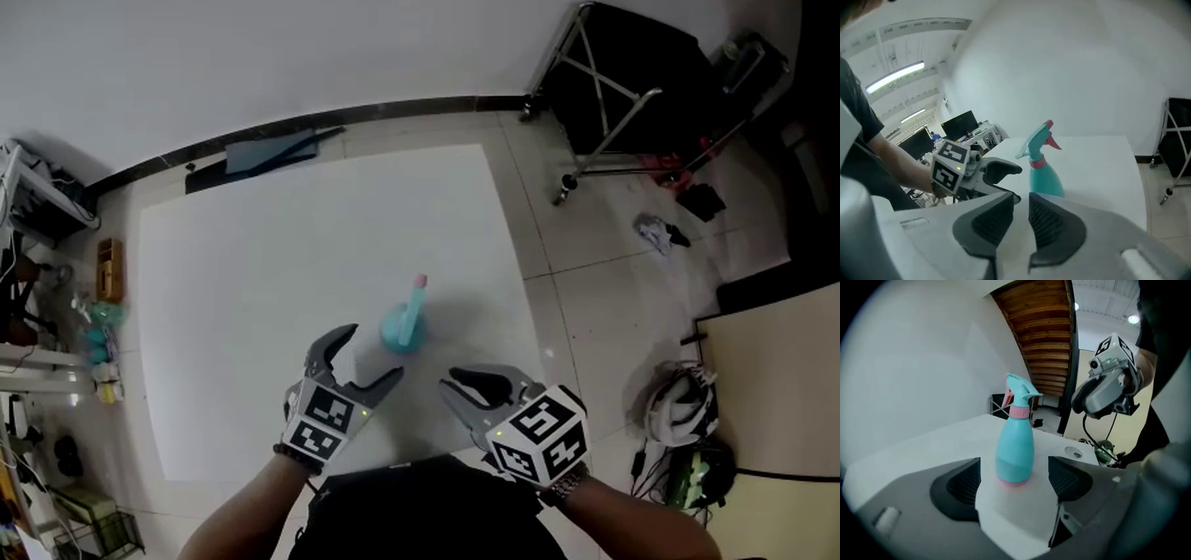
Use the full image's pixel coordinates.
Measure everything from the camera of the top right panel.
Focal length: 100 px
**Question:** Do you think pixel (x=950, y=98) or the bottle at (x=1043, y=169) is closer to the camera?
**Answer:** The bottle at (x=1043, y=169).

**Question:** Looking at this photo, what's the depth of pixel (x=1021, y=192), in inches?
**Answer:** 11.9 in.

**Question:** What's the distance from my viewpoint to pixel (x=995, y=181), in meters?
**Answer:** 0.275 m.

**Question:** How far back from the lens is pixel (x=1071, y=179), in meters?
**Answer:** 0.267 m.

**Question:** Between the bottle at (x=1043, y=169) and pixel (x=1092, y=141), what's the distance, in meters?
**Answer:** 0.347 m.

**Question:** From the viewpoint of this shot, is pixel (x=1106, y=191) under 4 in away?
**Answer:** No.

